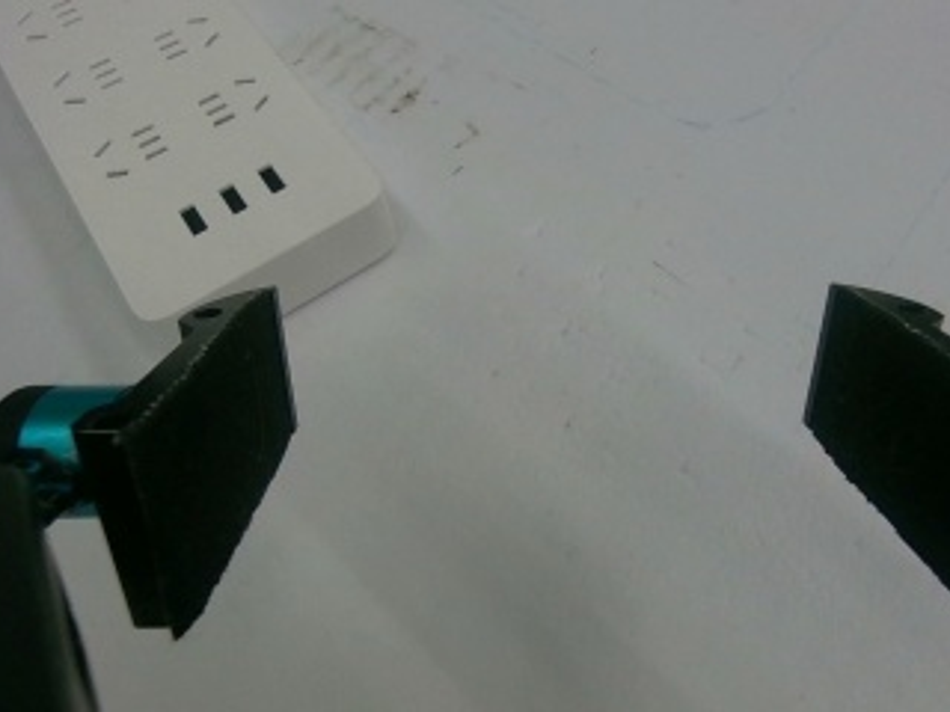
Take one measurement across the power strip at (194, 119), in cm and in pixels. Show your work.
True size: about 8.4 cm
Endpoints: (67, 190), (285, 69)
Size in pixels = sqrt((285 - 67)^2 + (190 - 69)^2) = 249 px
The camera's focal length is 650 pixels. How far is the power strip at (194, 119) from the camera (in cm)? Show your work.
Depth = focal length * true size / size in pixels = 650 * 8.4 / 249 = 21.9 cm
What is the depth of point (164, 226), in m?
0.202
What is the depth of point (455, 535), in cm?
18.7
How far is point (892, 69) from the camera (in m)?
0.270
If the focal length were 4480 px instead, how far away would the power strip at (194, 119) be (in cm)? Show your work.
Depth = focal length * true size / size in pixels = 4480 * 8.4 / 249 = 151.1 cm
